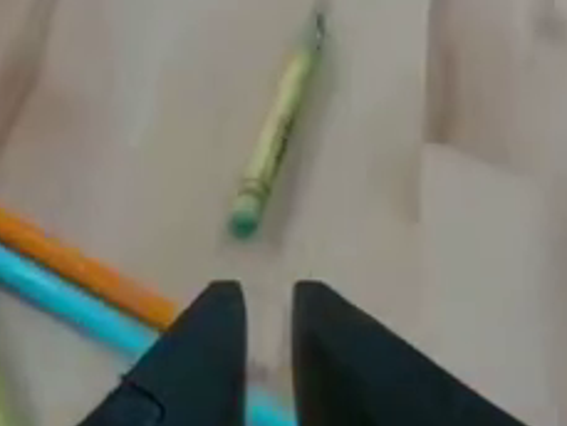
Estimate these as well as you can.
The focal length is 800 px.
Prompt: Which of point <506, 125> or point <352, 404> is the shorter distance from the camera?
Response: Point <352, 404>.

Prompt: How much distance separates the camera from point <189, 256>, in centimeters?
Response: 21.6 cm.

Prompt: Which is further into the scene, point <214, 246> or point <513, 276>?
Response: Point <513, 276>.

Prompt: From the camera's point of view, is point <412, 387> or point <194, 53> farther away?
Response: Point <194, 53>.

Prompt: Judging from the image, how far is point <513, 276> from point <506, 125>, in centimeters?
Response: 6.0 cm.

